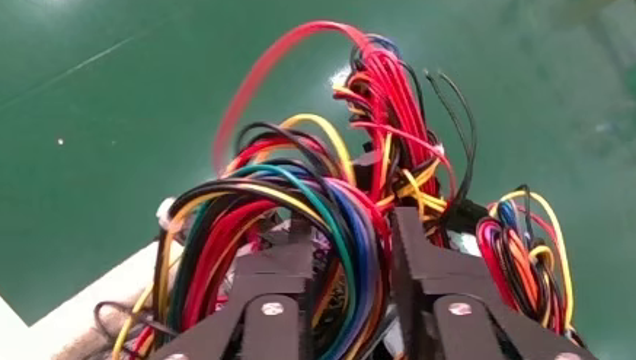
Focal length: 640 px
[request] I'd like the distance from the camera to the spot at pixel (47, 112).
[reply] The spot at pixel (47, 112) sits about 1.304 metres away.
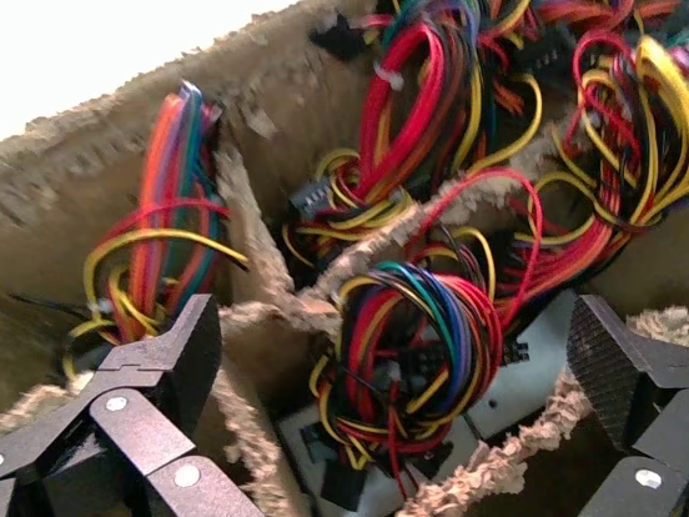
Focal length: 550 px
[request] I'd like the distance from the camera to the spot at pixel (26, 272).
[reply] The spot at pixel (26, 272) sits about 0.247 metres away.
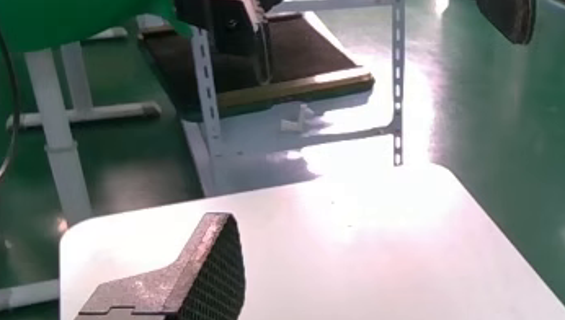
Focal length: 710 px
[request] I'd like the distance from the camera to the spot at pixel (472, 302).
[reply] The spot at pixel (472, 302) sits about 0.771 metres away.
